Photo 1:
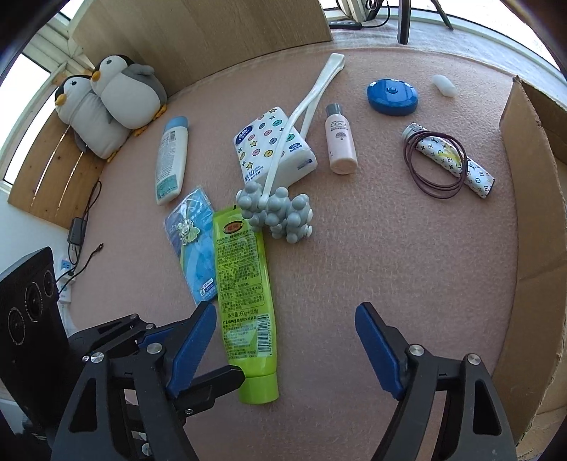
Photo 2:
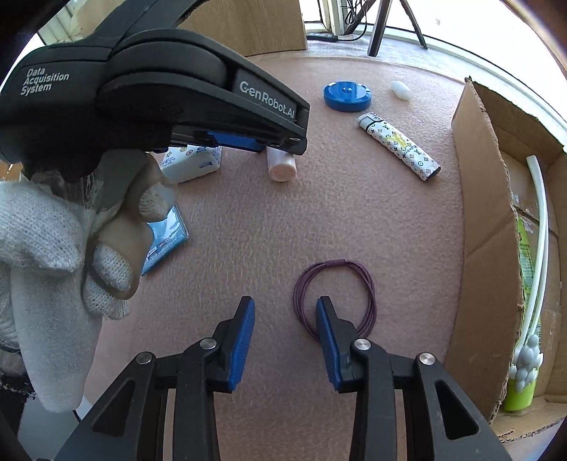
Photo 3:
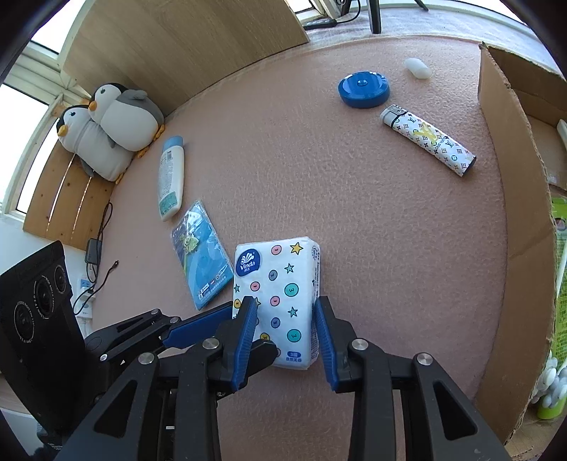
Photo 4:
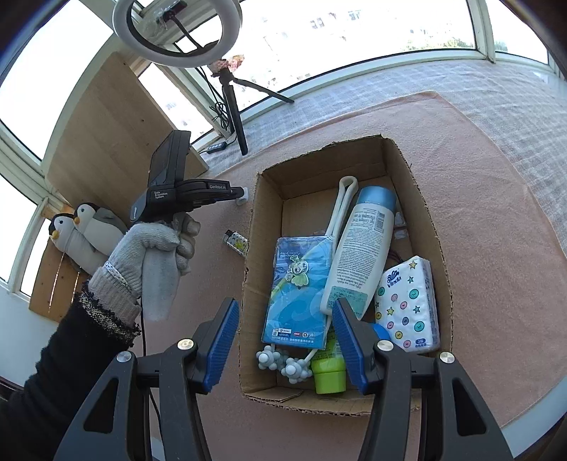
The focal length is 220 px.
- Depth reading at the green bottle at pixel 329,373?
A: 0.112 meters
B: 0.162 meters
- B
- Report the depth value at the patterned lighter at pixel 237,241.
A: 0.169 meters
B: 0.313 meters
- B
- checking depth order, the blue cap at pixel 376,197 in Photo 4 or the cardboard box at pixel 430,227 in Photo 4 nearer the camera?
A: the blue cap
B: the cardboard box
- B
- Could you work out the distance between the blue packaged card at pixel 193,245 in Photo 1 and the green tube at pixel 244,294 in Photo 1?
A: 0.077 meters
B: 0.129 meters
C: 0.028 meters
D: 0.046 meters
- A
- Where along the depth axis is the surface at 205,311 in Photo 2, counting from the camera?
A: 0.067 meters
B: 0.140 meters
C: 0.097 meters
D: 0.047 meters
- B
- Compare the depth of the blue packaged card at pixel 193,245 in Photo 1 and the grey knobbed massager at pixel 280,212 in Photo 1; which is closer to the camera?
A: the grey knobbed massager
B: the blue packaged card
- A
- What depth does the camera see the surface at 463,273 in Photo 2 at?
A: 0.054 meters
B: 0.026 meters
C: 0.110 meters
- C
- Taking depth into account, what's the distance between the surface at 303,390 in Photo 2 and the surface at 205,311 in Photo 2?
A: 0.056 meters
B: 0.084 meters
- B
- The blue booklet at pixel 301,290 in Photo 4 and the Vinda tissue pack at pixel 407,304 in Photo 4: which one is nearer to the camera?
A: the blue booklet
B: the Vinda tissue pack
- B
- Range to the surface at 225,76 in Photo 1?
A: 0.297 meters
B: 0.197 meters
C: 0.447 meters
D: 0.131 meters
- A
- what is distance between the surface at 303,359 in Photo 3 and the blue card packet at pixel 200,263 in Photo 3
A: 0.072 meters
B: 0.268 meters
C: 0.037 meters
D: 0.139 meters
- D
